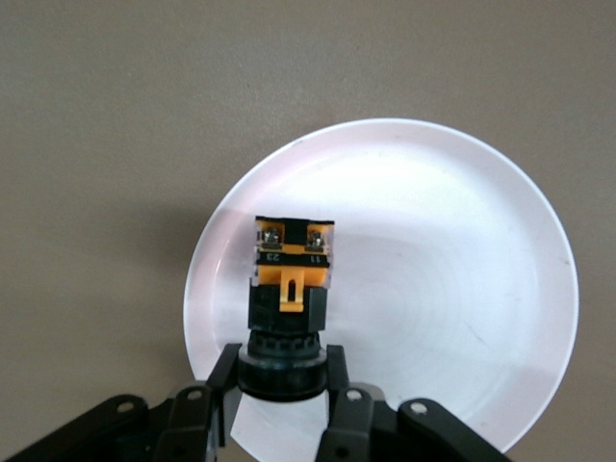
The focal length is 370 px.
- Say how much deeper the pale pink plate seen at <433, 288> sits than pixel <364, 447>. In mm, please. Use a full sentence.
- The depth of the pale pink plate seen at <433, 288> exceeds that of pixel <364, 447> by 96 mm.
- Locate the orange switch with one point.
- <292, 266>
